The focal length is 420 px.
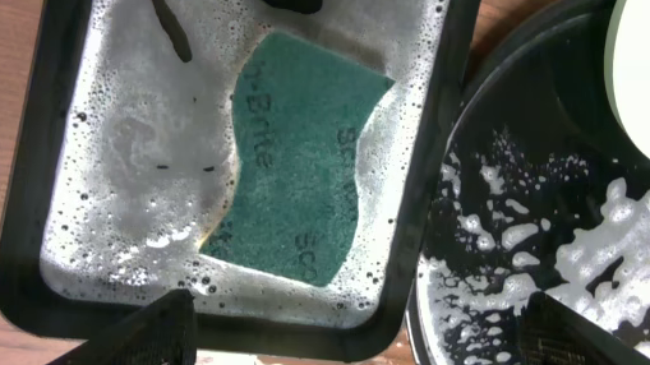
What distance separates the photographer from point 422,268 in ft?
0.83

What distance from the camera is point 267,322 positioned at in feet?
0.77

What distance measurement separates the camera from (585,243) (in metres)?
0.28

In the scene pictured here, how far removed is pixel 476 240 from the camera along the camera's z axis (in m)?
0.26

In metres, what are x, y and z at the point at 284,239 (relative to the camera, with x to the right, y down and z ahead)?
(-0.020, 0.028, 0.210)

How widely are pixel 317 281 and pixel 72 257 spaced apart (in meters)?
0.12

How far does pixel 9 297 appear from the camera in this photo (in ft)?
0.66

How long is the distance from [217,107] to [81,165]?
69mm

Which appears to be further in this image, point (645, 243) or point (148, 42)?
point (645, 243)

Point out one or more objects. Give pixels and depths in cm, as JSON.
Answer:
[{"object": "green sponge", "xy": [299, 167], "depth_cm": 20.7}, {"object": "rectangular black sponge tray", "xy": [37, 180], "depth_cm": 20.4}]

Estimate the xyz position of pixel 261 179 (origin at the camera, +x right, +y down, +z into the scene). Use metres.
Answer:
(-0.030, -0.002, 0.203)

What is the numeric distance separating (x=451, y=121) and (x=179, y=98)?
0.15 meters

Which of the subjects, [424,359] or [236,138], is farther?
[424,359]

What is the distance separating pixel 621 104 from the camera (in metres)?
0.25

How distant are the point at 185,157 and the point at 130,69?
4.9 centimetres

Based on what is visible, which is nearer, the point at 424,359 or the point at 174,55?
the point at 174,55

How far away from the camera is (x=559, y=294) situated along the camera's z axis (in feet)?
0.91

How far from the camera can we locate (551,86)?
0.26m
